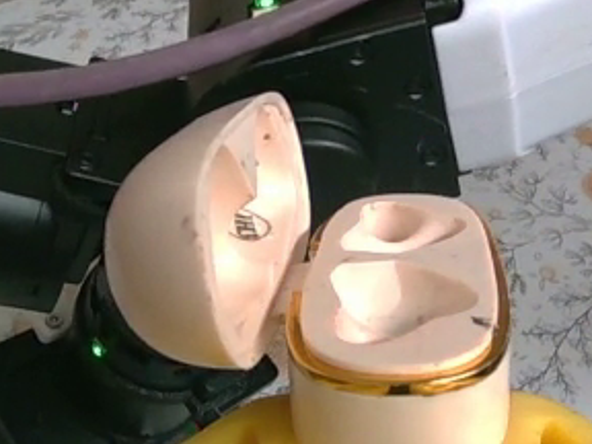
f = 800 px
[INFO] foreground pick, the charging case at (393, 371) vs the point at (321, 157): The charging case at (393, 371)
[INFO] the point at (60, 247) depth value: 8.8 in
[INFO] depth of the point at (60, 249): 8.9 in
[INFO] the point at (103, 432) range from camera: 11.7 in
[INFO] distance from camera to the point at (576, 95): 7.7 in
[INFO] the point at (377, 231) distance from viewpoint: 4.0 in
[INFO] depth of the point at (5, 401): 11.6 in
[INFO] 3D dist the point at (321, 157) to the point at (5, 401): 6.8 in
